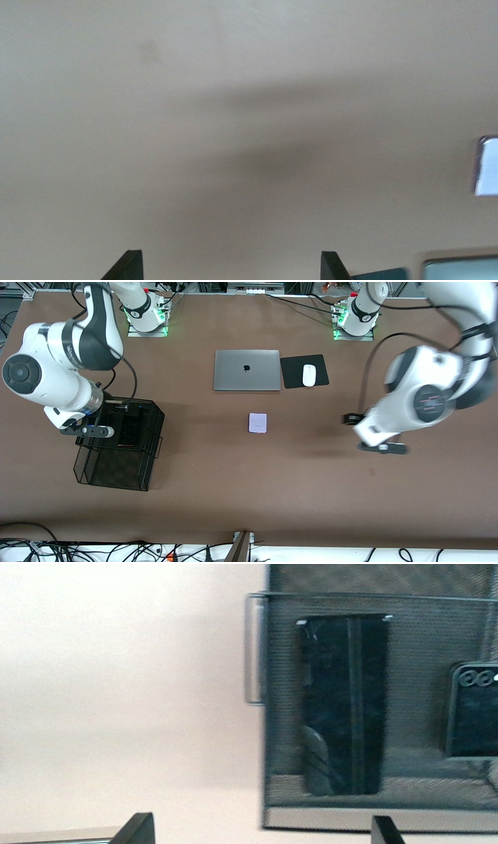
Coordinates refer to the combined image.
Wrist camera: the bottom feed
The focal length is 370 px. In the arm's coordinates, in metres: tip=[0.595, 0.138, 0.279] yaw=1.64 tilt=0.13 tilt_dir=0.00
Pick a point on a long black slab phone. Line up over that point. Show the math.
Long black slab phone: at (341, 703)
Spot straight below the gripper: (277, 717)
Error right in the picture ≈ 0.052 m
Error up in the picture ≈ 0.012 m
Picture right, in the arm's axes = (cos(yaw), sin(yaw)) = (cos(1.64), sin(1.64)) = (-0.069, 0.998)
Picture up, in the arm's axes = (-sin(yaw), cos(yaw)) = (-0.998, -0.069)
Move = error right * picture right + error up * picture up = 0.052 * (-0.069, 0.998) + 0.012 * (-0.998, -0.069) = (-0.016, 0.051) m
Target = tip + move = (0.595, 0.138) + (-0.016, 0.051) = (0.579, 0.189) m
Distance to move = sqrt((-0.016)^2 + 0.051^2) = 0.053 m
Lined up already (within 0.02 m)? 0.053 >= 0.02, so no
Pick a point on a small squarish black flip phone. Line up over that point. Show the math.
Small squarish black flip phone: at (493, 710)
Spot straight below the gripper: (277, 717)
Error right in the picture ≈ 0.182 m
Error up in the picture ≈ 0.004 m
Picture right, in the arm's axes = (cos(yaw), sin(yaw)) = (cos(1.64), sin(1.64)) = (-0.069, 0.998)
Picture up, in the arm's axes = (-sin(yaw), cos(yaw)) = (-0.998, -0.069)
Move = error right * picture right + error up * picture up = 0.182 * (-0.069, 0.998) + 0.004 * (-0.998, -0.069) = (-0.017, 0.181) m
Target = tip + move = (0.595, 0.138) + (-0.017, 0.181) = (0.578, 0.319) m
Distance to move = sqrt((-0.017)^2 + 0.181^2) = 0.182 m
Lined up already (within 0.02 m)? 0.182 >= 0.02, so no
